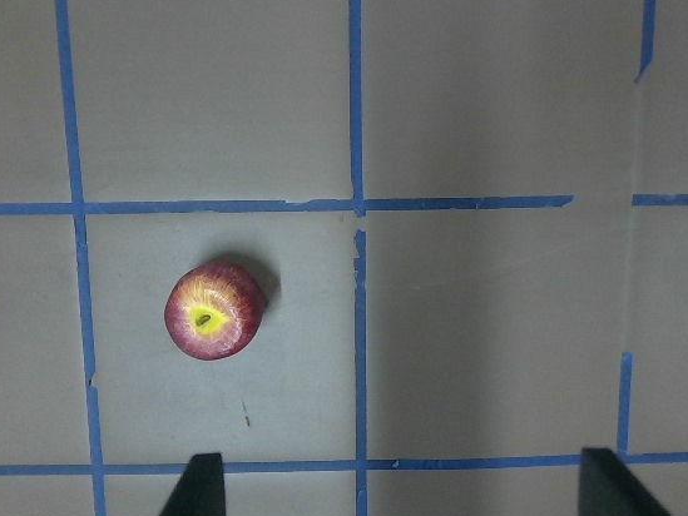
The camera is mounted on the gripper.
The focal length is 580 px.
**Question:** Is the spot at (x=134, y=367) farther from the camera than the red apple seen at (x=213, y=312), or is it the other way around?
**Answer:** The spot at (x=134, y=367).

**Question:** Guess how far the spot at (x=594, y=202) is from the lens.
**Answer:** About 49.6 centimetres.

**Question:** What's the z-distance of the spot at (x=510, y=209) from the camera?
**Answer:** About 49.7 centimetres.

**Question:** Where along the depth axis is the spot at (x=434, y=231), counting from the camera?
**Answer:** About 50.0 centimetres.

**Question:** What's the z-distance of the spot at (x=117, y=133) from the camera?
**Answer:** About 48.6 centimetres.

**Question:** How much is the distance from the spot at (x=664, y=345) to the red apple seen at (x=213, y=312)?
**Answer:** About 39.5 centimetres.

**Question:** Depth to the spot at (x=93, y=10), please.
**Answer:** About 47.0 centimetres.

